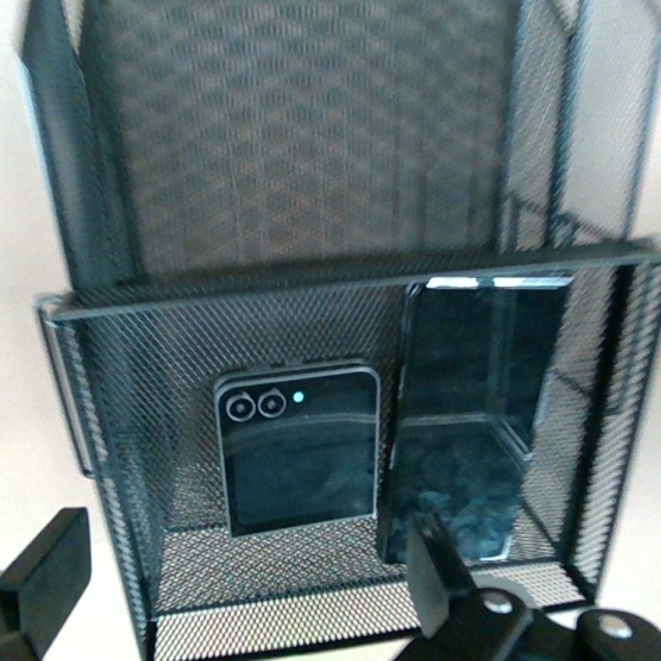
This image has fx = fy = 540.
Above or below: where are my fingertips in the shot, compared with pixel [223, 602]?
above

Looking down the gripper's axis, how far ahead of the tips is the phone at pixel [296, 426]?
around 8 centimetres

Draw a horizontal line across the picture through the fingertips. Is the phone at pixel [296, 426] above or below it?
above

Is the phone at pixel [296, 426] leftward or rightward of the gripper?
right

